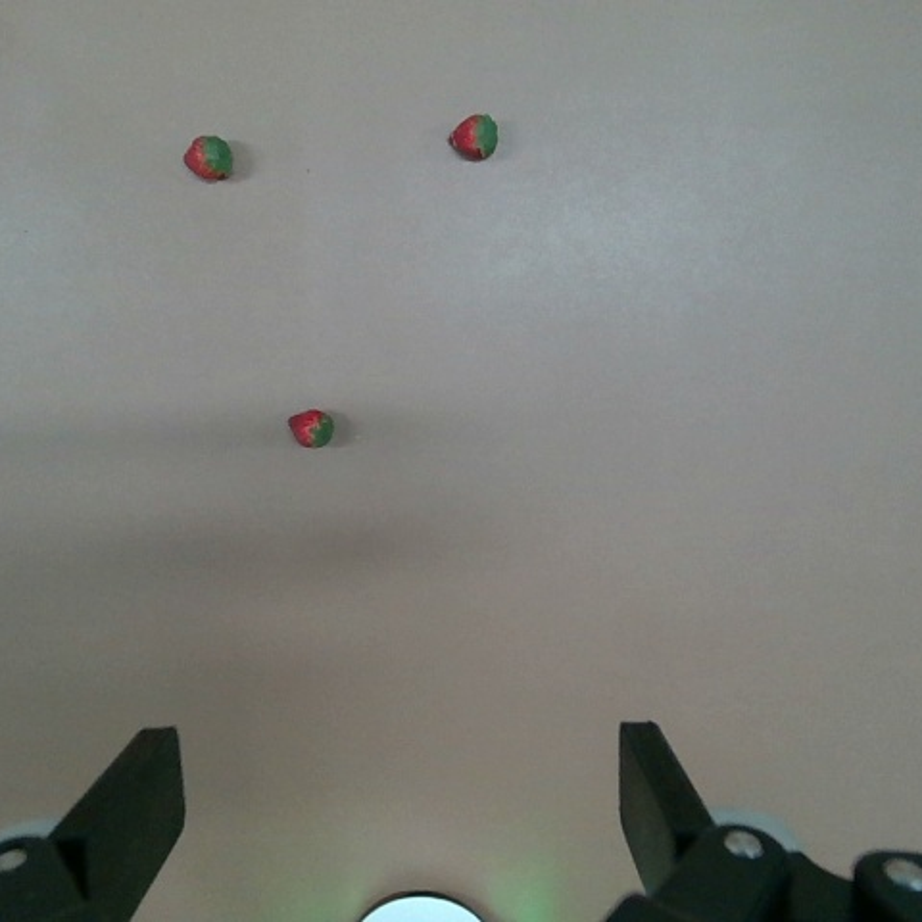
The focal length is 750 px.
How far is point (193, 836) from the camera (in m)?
0.72
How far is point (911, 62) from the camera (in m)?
0.57
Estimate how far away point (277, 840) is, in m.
0.72
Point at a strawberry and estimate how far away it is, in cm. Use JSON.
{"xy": [208, 158], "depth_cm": 56.4}
